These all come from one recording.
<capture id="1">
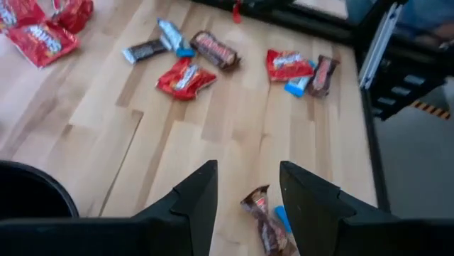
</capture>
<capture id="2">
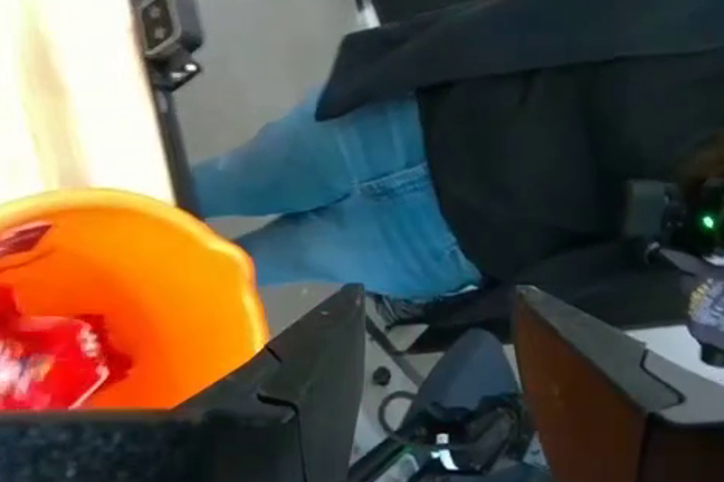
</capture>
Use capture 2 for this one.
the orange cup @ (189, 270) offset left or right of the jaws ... left by 126 mm
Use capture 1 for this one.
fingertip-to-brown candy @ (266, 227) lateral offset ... right by 34 mm
